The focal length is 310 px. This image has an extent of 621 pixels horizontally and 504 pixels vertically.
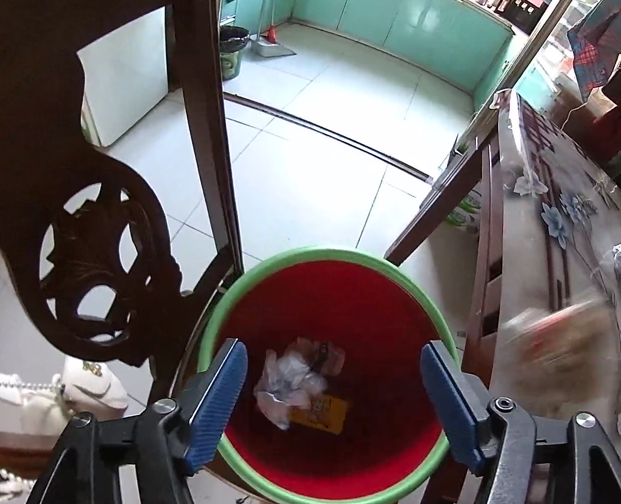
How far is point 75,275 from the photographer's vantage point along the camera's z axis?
7.20 inches

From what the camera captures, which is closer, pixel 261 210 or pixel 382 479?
pixel 382 479

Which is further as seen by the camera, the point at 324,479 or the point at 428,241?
the point at 428,241

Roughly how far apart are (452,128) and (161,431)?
6.751ft

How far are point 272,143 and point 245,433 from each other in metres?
1.227

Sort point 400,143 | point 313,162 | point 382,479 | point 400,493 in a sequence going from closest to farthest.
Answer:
point 400,493 < point 382,479 < point 313,162 < point 400,143

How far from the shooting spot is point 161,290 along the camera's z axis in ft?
1.011

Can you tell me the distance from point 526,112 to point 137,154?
136.4cm

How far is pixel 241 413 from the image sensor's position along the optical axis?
29.6 cm

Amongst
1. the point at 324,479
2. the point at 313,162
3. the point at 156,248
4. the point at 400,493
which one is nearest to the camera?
the point at 400,493

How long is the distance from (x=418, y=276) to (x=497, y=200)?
0.725m

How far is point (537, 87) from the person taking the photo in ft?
2.631

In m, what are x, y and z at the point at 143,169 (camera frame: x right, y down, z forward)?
(-0.690, -0.338, 1.114)

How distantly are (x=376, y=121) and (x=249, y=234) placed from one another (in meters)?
0.980

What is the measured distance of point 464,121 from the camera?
70.87 inches

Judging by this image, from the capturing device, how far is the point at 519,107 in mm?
447

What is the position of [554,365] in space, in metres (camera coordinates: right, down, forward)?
(0.213, 0.100, 0.196)

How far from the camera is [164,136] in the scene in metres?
1.215

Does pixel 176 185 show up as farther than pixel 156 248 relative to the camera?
Yes

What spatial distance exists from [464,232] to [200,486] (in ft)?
4.544

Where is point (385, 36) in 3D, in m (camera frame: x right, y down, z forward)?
(0.563, -1.732, 1.985)

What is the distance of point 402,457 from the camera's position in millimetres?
240

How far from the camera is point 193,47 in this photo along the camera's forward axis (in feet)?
0.717
